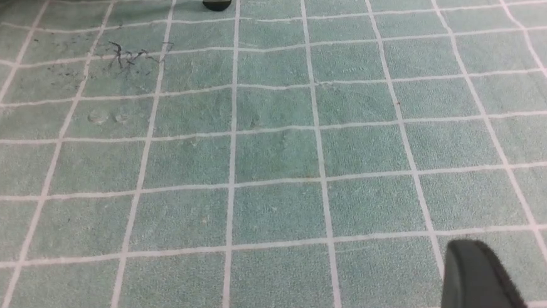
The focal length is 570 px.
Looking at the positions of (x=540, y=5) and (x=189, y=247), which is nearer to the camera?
(x=189, y=247)

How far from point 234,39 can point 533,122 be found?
0.663 feet

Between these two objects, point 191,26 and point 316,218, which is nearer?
point 316,218

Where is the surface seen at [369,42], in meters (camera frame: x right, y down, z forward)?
(0.065, -0.075, 0.383)

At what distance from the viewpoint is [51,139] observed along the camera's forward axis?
0.34 m

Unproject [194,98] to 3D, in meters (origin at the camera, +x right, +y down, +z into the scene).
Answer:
(-0.049, -0.034, 0.353)

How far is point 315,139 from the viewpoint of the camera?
320 mm

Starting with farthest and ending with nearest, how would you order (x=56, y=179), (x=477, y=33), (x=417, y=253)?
1. (x=477, y=33)
2. (x=56, y=179)
3. (x=417, y=253)

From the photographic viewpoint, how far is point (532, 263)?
0.26 m

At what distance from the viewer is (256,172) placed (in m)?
0.30

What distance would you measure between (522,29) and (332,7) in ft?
0.44

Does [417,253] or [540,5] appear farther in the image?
[540,5]

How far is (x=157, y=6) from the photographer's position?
43.6 centimetres

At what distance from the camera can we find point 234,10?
1.406 ft

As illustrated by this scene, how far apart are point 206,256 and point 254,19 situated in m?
0.21

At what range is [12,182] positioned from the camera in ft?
1.03

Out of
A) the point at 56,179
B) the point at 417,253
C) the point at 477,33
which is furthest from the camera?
the point at 477,33

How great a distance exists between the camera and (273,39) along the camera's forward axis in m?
0.39

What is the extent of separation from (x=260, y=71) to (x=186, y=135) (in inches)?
2.83

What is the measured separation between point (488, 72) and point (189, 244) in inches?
8.47

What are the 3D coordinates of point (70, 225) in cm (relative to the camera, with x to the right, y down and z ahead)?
(-10.2, 3.6, 29.0)

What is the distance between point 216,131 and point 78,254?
0.332 ft

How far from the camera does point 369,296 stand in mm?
250
